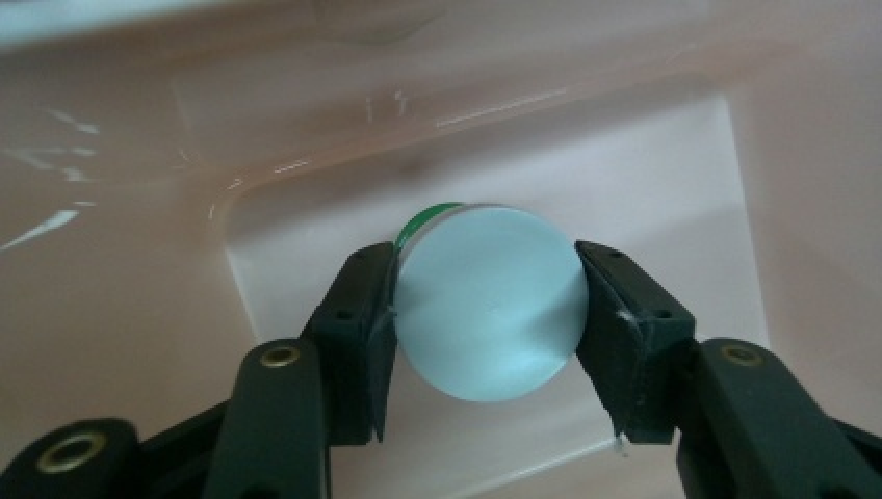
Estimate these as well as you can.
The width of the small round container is 39 millimeters.
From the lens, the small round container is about 90 millimeters away.
